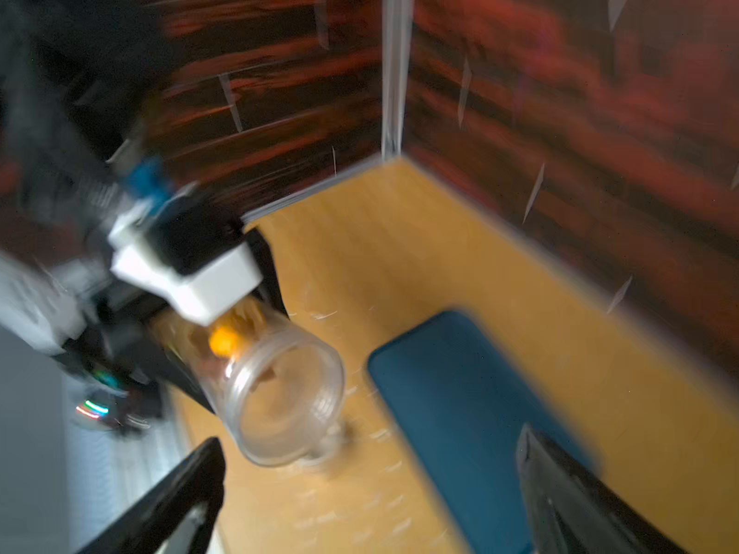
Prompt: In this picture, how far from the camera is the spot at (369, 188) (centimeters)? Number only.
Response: 80.0

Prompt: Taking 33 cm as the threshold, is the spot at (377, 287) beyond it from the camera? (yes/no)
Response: Yes

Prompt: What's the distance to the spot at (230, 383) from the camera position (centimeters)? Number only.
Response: 14.8

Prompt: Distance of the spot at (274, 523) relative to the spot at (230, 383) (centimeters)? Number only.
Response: 35.2

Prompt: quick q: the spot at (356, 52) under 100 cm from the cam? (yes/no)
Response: Yes

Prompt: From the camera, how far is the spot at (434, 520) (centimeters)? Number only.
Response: 39.3

